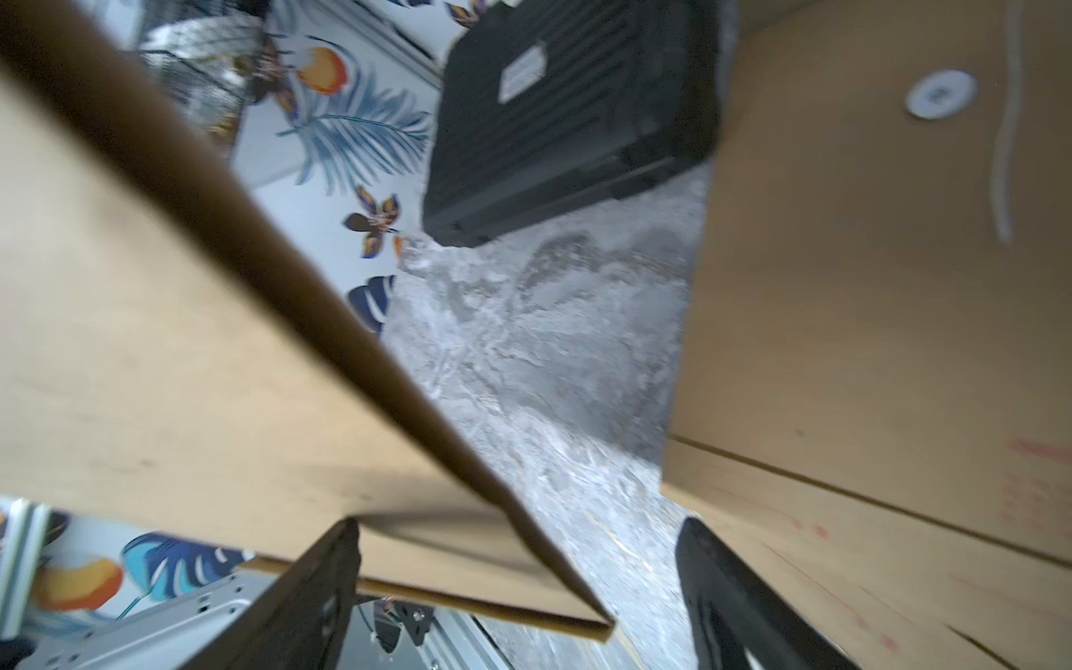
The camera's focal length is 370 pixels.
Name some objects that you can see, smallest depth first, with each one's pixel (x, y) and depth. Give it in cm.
1. cardboard box: [875, 633], 19.4 cm
2. cardboard box: [860, 322], 21.8 cm
3. black plastic case: [548, 108], 35.1 cm

